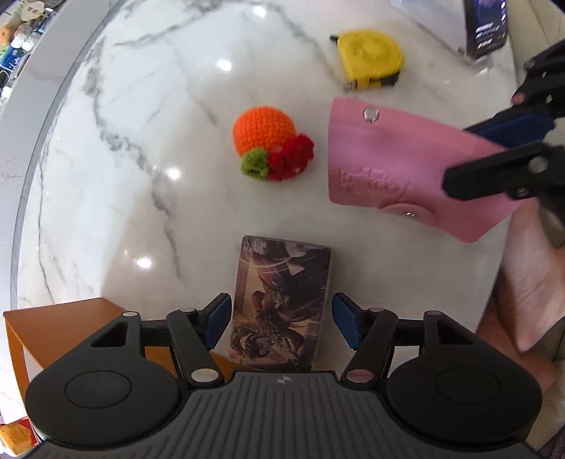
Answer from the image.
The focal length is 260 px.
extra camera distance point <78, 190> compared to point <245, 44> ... 3.4 cm
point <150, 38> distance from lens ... 21.1 cm
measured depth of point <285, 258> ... 14.6 cm
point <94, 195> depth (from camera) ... 21.0 cm
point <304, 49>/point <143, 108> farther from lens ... point <143, 108>
